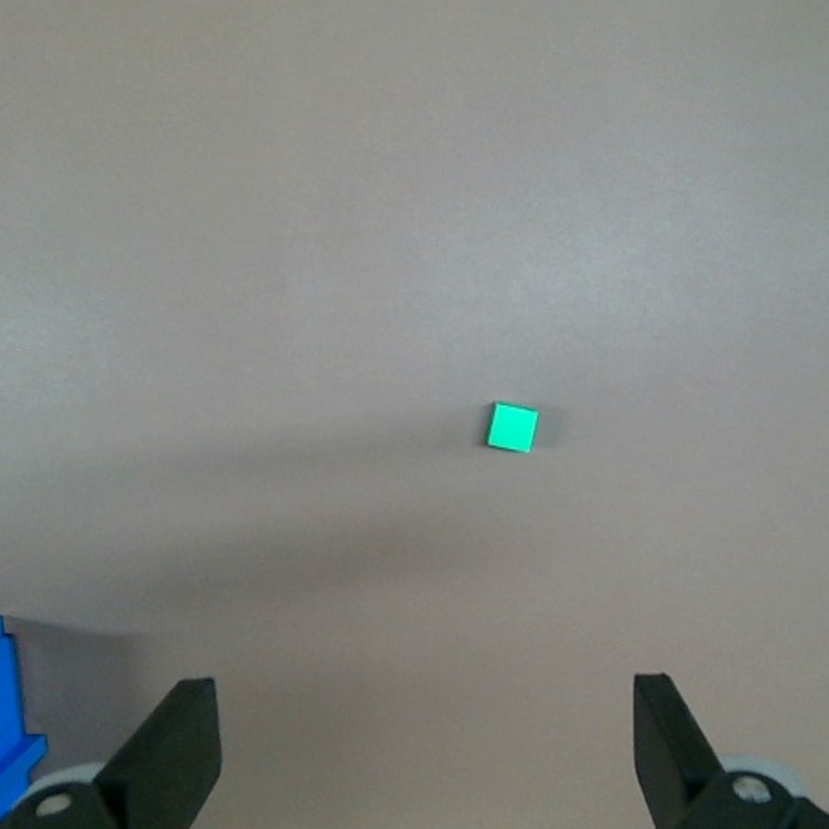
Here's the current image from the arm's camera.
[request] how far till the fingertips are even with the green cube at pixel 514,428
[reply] Around 17.2 inches to go.
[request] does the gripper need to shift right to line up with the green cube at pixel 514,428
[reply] Yes.
